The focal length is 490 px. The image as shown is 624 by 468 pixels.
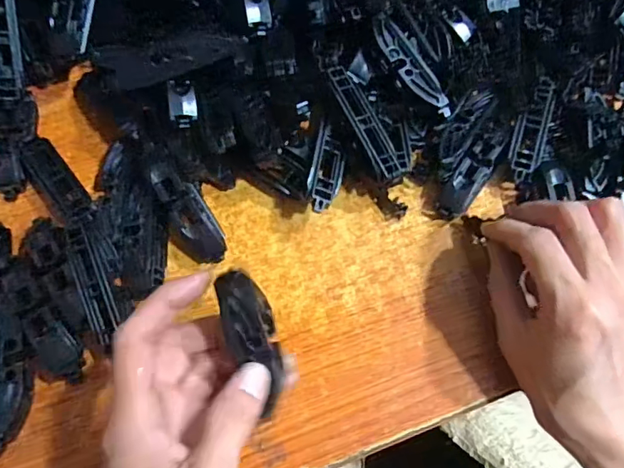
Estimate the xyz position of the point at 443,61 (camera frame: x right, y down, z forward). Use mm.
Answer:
(87, -113, 311)

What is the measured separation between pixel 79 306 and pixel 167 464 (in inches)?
4.80

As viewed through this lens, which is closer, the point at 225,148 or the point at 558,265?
the point at 558,265

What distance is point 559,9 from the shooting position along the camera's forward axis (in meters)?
0.32

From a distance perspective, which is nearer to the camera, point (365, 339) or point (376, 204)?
point (365, 339)

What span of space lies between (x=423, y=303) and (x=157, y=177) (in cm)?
17.0

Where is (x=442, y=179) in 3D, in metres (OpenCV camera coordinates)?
(0.080, -0.033, 0.293)

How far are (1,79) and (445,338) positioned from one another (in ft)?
1.06

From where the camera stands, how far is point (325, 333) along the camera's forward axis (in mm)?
283

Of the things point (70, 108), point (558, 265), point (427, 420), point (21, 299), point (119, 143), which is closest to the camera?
point (558, 265)

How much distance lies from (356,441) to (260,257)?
117 millimetres

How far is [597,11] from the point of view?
1.036ft

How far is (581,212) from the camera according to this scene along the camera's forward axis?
227mm

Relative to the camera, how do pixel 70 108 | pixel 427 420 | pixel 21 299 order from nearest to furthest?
1. pixel 427 420
2. pixel 21 299
3. pixel 70 108

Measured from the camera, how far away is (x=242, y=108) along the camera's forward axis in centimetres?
30.4

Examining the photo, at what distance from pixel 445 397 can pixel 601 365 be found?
82 millimetres

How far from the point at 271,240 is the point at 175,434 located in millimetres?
123

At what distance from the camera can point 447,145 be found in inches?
11.74

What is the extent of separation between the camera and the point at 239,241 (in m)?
0.31

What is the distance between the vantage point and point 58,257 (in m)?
0.30

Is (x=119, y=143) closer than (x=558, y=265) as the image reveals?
No

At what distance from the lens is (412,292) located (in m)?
0.29

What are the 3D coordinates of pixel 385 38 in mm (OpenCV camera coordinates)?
(48, -125, 306)
